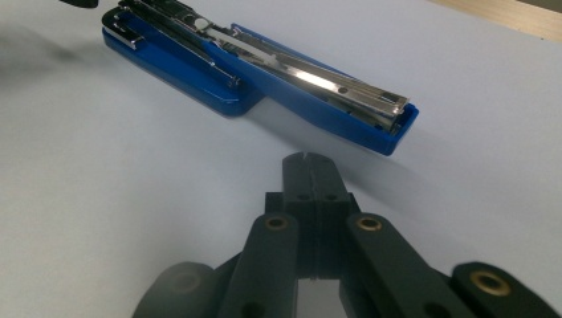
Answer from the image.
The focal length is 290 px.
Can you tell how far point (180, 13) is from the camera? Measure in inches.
about 6.8in

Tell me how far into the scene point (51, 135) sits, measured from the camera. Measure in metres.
about 0.159m

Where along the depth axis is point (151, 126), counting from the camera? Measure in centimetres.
about 16.2cm

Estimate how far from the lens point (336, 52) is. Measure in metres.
about 0.202m

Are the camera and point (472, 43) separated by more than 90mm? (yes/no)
yes

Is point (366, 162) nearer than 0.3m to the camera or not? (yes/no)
yes

